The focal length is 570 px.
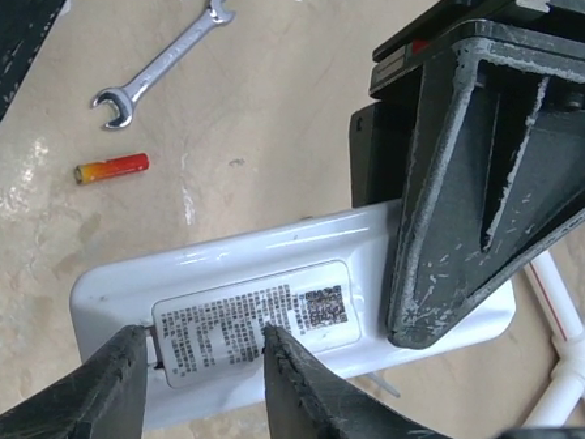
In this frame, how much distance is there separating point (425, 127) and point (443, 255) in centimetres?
3.5

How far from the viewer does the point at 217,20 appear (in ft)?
1.26

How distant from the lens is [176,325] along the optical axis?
0.15 meters

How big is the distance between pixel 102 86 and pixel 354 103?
0.686 ft

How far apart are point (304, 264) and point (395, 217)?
31 mm

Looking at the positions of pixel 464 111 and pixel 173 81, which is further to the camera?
pixel 173 81

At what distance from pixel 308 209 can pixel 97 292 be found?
0.902ft

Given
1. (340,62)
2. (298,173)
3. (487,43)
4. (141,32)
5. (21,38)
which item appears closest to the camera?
(487,43)

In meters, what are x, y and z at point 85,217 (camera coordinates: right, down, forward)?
(-0.116, -0.001, 0.307)

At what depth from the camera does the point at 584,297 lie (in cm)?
64.4

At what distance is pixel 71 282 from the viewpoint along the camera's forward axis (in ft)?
0.97

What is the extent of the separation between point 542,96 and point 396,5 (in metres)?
0.39

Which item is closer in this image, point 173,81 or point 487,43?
point 487,43

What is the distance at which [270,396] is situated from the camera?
13.3 centimetres

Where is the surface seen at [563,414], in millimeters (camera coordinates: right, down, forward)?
(238, 174, 532)

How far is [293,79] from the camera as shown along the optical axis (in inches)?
16.67

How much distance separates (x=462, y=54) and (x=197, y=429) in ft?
0.87

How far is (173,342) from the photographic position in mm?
148

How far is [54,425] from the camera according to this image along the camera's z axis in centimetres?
7.5

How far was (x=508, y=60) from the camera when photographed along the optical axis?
15.2cm

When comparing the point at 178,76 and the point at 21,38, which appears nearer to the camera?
the point at 21,38

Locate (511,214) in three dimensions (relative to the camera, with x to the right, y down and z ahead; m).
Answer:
(0.060, -0.001, 0.168)

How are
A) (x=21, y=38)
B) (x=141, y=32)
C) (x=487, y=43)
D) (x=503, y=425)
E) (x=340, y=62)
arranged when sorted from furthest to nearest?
(x=503, y=425)
(x=340, y=62)
(x=141, y=32)
(x=21, y=38)
(x=487, y=43)
